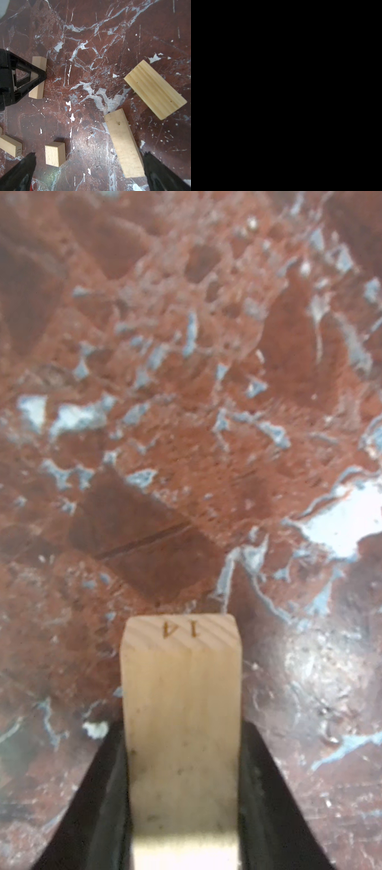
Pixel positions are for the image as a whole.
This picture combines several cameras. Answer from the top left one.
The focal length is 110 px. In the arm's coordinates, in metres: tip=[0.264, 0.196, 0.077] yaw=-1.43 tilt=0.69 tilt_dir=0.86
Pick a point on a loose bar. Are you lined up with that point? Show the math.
Loose bar: pixel (123, 143)
Spot straight below the gripper: (110, 134)
Gap right in the image: about 0.021 m
Gap up in the image: about -0.004 m
Image right, in the arm's axes = (cos(yaw), sin(yaw)) = (cos(-1.43), sin(-1.43)) = (0.140, -0.990)
Image up, in the arm's axes = (-sin(yaw), cos(yaw)) = (0.990, 0.140)
Move = gap right * image right + gap up * image up = 0.021 * (0.140, -0.990) + (-0.004) * (0.990, 0.140) = (-0.001, -0.021) m
Target = tip + move = (0.264, 0.196) + (-0.001, -0.021) = (0.263, 0.175) m
Distance to move = sqrt((-0.001)^2 + (-0.021)^2) = 0.021 m
Lined up (within 0.02 m)? 0.021 >= 0.02, so no
